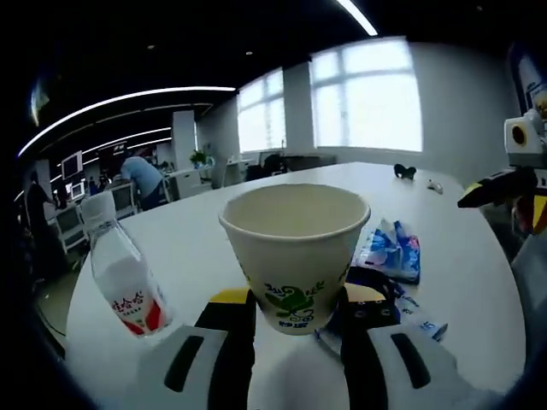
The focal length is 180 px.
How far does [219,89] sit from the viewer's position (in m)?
3.331

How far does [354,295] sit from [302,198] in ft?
0.220

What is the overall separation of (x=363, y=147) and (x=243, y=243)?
103.97 inches

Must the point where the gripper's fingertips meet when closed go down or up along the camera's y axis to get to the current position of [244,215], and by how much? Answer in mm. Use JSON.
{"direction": "up", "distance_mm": 47}

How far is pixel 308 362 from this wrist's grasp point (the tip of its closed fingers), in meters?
0.099

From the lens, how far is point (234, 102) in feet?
13.138

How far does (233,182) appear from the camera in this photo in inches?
122.72

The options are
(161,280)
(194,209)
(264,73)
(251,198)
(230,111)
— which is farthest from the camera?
(230,111)

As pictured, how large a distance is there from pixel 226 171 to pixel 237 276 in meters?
3.133

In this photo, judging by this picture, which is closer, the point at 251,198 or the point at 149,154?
the point at 251,198

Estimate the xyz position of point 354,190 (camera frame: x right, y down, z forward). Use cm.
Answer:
(25.6, -8.0, 71.1)

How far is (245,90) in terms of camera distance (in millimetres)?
3634

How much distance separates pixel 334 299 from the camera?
8.9 centimetres

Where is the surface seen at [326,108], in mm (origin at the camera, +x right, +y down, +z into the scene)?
(543, -1628, 2512)

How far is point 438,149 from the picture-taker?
5.180 ft

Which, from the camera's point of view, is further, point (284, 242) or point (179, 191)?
point (179, 191)

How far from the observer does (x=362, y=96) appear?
2055 mm

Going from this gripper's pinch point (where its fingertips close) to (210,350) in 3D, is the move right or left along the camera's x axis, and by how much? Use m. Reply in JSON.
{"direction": "left", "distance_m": 0.027}

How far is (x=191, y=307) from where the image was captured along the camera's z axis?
19.3 centimetres

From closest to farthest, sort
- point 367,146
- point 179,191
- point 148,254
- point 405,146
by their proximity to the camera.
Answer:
point 148,254 → point 405,146 → point 367,146 → point 179,191

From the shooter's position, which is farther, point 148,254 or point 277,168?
point 277,168

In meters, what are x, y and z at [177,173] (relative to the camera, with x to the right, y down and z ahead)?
(-1.907, -0.609, 2.530)

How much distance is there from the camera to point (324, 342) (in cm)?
15.0

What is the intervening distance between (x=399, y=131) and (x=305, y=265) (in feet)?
8.289

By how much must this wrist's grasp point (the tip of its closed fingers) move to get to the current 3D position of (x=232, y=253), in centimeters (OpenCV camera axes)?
(-11.1, 3.2, 20.5)

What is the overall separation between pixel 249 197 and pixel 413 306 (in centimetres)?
22.0

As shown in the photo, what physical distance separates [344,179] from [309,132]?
2211mm
